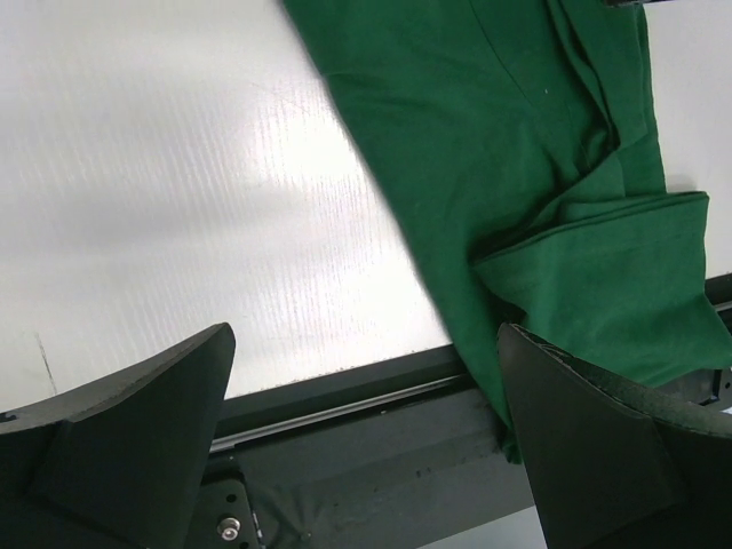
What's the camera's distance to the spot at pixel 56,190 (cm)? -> Around 21.8 cm.
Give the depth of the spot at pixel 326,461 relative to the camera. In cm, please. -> Looks like 30.4 cm.
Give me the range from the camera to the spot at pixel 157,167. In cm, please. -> About 22.8 cm from the camera.
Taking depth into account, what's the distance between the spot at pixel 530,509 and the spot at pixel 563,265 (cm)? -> The distance is about 22.6 cm.
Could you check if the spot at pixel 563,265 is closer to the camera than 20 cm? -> no
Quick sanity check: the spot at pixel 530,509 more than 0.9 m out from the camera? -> no
